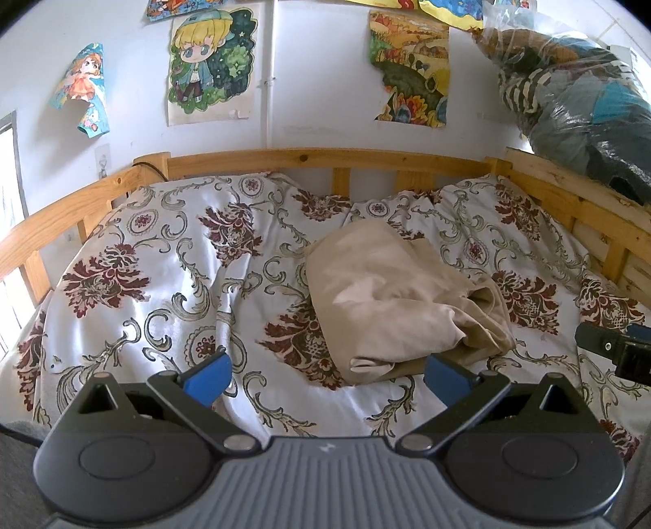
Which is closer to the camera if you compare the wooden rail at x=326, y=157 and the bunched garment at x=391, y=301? The bunched garment
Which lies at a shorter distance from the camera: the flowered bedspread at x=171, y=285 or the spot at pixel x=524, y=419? The spot at pixel x=524, y=419
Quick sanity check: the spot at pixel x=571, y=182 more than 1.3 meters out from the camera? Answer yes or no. No
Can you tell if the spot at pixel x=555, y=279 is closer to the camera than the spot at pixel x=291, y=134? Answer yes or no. Yes
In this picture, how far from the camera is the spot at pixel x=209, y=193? About 0.60 meters
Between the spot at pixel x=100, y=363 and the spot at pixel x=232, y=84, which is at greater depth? The spot at pixel x=232, y=84
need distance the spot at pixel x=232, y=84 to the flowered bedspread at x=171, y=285 About 0.59 meters
